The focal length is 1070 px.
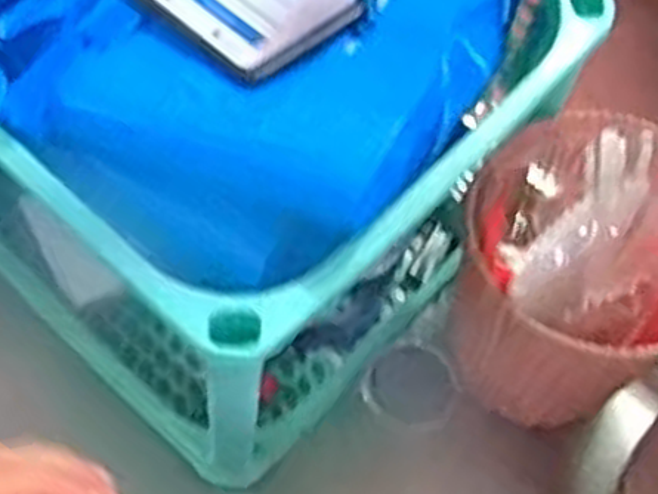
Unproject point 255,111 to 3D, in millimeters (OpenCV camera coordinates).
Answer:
(-33, -61, 477)

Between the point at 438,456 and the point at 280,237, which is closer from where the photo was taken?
the point at 280,237

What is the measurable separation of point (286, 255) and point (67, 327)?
27.9 cm

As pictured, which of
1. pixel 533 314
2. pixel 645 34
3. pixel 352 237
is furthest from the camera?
pixel 645 34

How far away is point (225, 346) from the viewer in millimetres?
442

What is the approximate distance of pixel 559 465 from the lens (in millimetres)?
676

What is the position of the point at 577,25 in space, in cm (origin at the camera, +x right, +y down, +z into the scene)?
(11.9, -10.6, 52.1)

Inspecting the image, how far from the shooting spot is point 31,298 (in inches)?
27.88

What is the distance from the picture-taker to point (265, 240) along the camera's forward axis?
1.560 feet

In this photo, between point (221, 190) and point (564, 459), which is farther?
point (564, 459)

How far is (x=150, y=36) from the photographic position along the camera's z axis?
0.49m

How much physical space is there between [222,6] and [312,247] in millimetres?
123

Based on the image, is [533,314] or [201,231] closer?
[201,231]

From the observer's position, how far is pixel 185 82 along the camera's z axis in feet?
1.58

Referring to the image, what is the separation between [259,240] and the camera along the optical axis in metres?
0.48

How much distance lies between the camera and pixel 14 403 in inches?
31.23

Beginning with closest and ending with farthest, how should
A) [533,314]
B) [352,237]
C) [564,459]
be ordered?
[352,237]
[533,314]
[564,459]

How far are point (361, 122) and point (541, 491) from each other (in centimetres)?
30.7

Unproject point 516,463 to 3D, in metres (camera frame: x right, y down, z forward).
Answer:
(0.116, 0.134, 0.683)

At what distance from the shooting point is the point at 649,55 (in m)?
1.75

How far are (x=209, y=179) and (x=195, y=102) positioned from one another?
0.117 feet

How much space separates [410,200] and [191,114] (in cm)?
10.6
